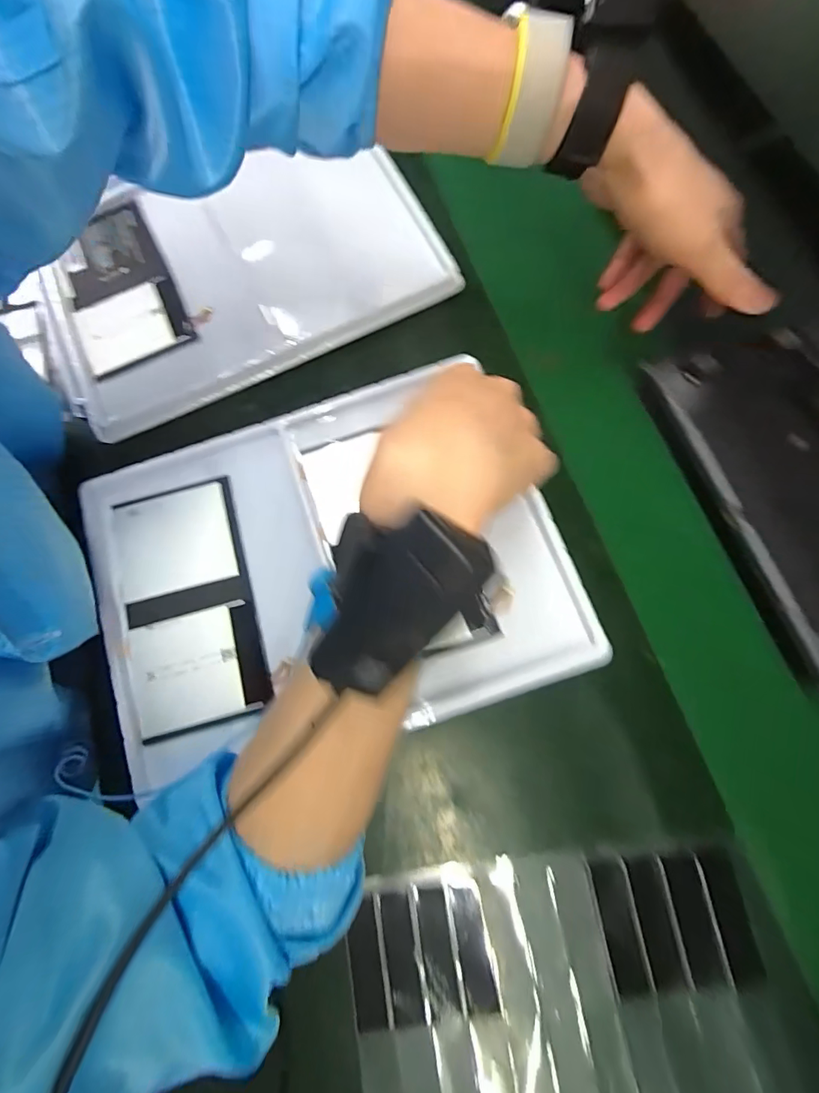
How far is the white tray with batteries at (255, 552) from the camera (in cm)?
34.3
